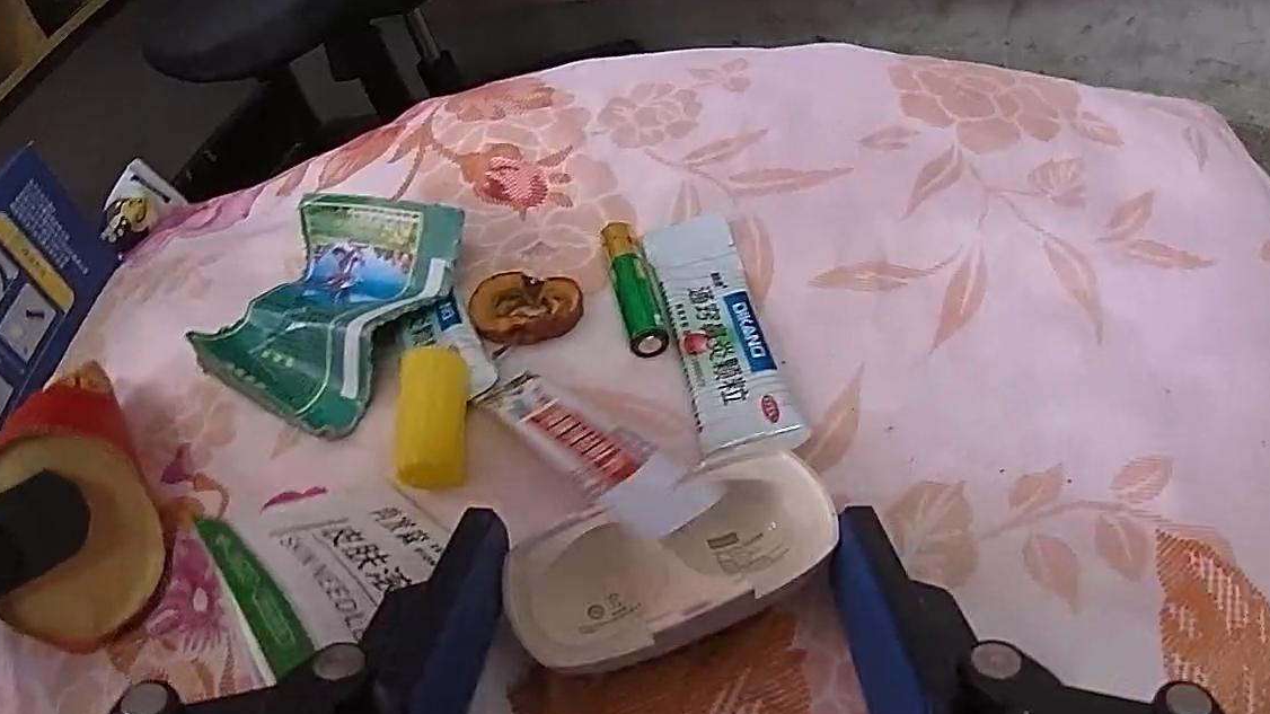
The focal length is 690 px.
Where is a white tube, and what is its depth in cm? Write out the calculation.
Location: (728, 337)
Edges: (678, 352), (763, 327)
Span in the image = sqrt((763 - 678)^2 + (352 - 327)^2) = 89 px
Actual span ≈ 2.2 cm
Depth = focal length * actual span / span in the image = 690 * 2.2 / 89 = 17.1 cm
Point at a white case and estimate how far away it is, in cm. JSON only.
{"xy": [675, 574], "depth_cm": 10.8}
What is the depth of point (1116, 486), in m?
0.11
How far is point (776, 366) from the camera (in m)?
0.16
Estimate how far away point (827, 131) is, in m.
0.20
